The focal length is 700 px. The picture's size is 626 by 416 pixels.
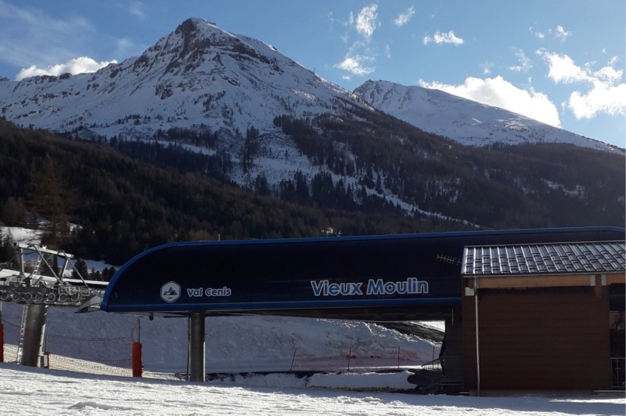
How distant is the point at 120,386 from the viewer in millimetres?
15523

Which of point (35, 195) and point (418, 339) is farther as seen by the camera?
point (35, 195)

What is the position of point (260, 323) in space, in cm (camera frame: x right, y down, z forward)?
(-279, 616, 3762)

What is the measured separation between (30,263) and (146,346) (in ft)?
41.0

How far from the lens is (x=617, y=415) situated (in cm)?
1238

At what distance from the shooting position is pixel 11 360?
2545cm

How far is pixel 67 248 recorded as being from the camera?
58.4m

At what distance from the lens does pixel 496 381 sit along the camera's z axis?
16.8 meters

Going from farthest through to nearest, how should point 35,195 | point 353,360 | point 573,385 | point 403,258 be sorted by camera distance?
point 35,195
point 353,360
point 403,258
point 573,385

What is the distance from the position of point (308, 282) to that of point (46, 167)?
43953 millimetres

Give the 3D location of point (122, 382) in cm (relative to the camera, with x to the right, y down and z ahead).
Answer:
(-458, 419, 1686)

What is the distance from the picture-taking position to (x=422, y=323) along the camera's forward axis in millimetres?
41406

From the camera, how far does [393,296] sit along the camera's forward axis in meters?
21.1

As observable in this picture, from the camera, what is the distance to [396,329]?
127ft

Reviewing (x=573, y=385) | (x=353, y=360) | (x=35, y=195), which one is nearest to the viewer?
(x=573, y=385)

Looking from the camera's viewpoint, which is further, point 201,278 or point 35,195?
point 35,195

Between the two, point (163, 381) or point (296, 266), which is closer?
point (163, 381)

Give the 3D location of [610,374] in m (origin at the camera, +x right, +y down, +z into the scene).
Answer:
(6.91, 3.87, 16.30)

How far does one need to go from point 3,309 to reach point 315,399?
84.8 ft

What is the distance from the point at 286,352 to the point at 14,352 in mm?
13110

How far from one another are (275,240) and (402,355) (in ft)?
51.3

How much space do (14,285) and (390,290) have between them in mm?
11899

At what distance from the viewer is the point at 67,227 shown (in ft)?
165
